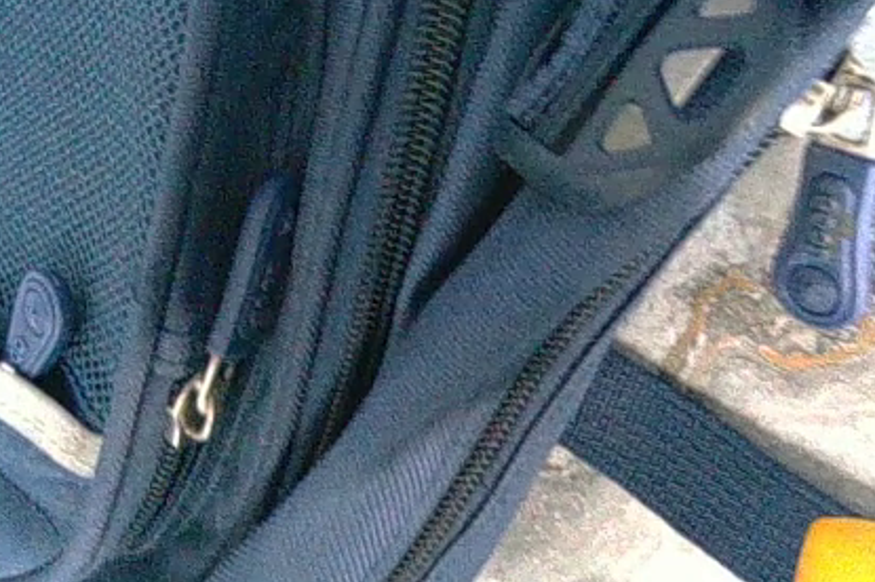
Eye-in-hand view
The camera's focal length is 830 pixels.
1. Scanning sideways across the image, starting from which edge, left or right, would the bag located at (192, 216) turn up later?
right
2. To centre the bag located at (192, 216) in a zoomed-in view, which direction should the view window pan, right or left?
left
